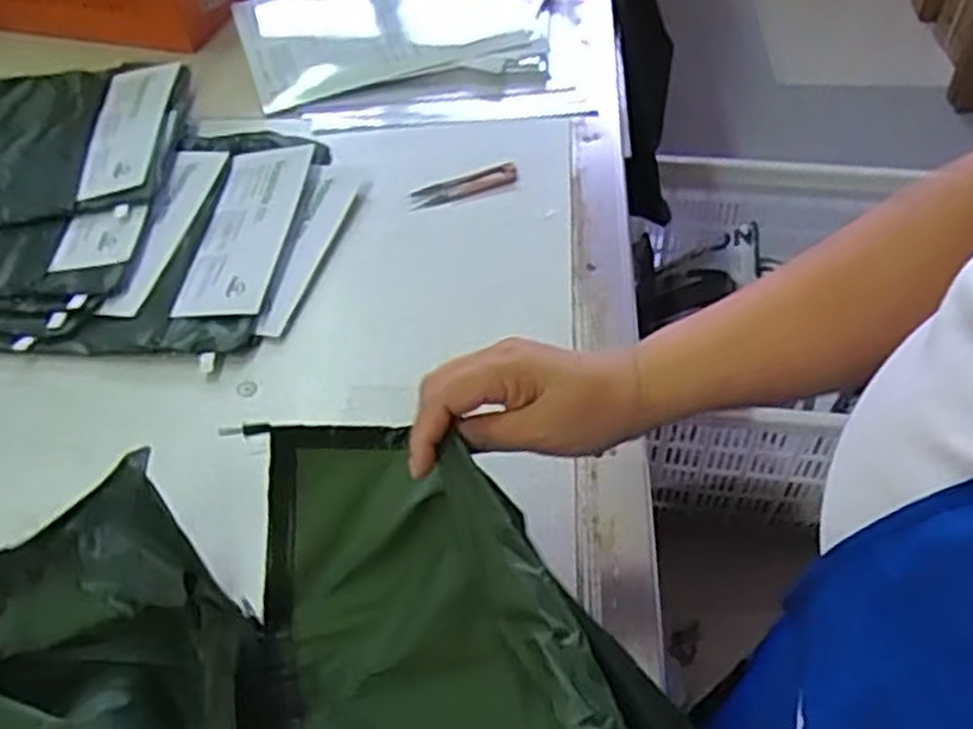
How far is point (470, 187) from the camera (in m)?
0.78
